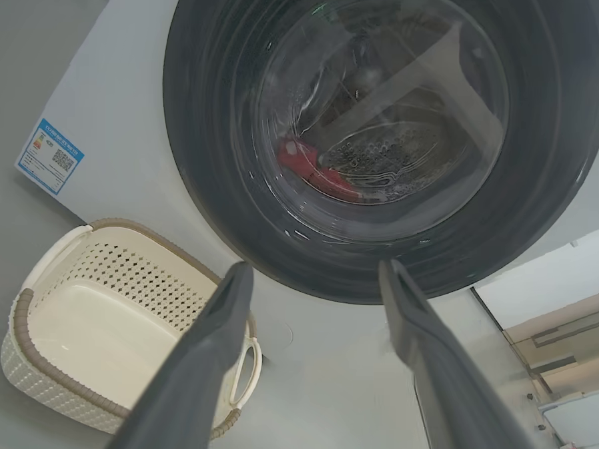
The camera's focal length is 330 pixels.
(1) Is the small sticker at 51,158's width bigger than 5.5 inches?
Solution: Nope.
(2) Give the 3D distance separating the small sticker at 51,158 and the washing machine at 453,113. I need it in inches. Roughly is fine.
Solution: 19
